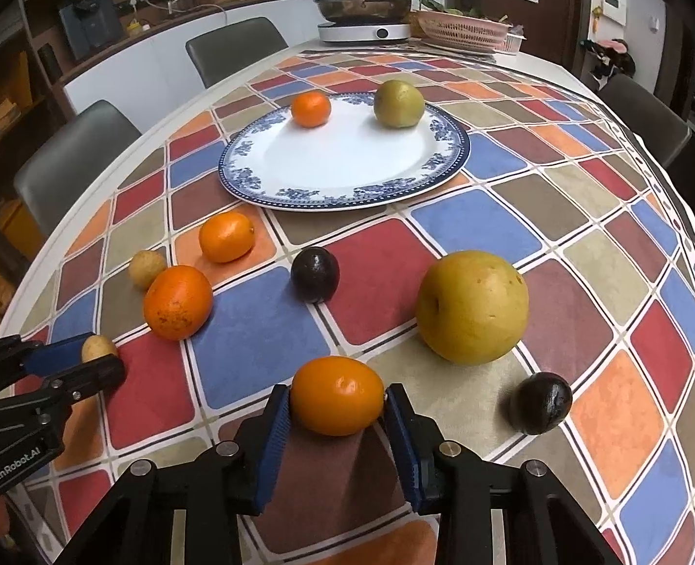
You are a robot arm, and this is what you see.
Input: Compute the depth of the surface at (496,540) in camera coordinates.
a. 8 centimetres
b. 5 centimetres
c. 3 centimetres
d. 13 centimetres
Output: a
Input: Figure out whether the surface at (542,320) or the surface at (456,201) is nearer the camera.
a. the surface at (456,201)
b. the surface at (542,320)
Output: b
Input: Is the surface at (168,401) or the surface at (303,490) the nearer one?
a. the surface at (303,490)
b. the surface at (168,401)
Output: a
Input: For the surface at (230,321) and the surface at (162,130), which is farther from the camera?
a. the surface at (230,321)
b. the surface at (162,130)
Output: b
